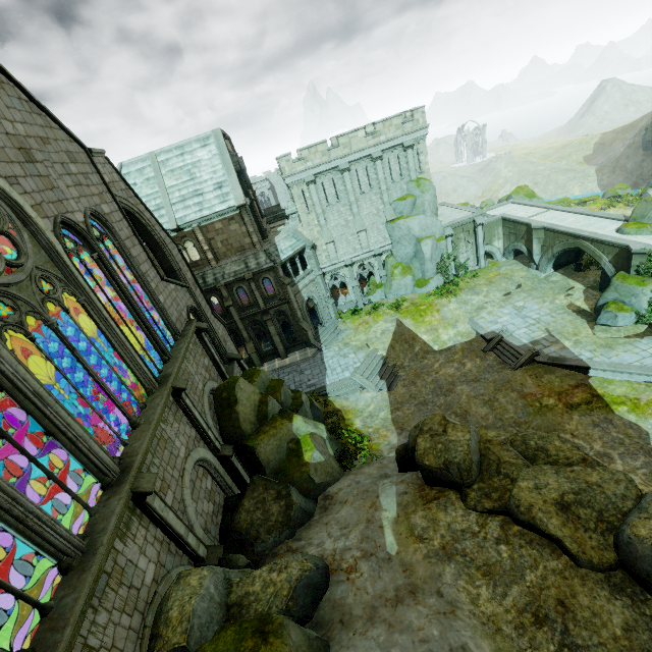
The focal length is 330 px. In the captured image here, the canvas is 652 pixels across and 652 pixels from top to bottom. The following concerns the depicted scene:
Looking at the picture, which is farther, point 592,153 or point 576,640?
point 592,153

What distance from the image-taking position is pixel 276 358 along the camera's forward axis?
3309 centimetres

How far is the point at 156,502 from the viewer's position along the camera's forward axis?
10.1m

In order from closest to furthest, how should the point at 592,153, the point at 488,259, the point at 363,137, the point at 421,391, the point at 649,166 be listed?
the point at 421,391 → the point at 363,137 → the point at 488,259 → the point at 649,166 → the point at 592,153

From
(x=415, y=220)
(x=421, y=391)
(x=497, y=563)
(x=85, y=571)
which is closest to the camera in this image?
(x=85, y=571)

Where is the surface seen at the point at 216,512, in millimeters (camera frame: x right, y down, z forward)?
(-4855, 8288, 14453)

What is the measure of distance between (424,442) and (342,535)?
15.0ft

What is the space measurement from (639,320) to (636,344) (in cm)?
240

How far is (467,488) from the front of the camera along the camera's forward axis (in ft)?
37.8

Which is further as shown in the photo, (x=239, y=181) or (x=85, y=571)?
(x=239, y=181)

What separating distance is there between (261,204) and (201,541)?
7221 centimetres

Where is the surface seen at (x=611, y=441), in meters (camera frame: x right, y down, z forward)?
(15.92, 6.44, 18.16)

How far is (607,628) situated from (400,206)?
30.6 m

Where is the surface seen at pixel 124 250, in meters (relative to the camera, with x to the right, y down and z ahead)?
(-9.18, -3.46, 14.87)

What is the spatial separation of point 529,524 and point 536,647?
2.79 metres

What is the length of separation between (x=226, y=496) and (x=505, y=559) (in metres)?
12.1

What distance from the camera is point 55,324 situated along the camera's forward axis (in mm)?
9562

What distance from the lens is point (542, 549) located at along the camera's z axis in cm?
929

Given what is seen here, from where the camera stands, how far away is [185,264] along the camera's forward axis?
22.1 metres

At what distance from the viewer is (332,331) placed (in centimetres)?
3425

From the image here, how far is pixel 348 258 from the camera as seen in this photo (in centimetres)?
3338

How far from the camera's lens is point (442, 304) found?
31.2 meters

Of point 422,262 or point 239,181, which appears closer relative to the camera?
point 239,181
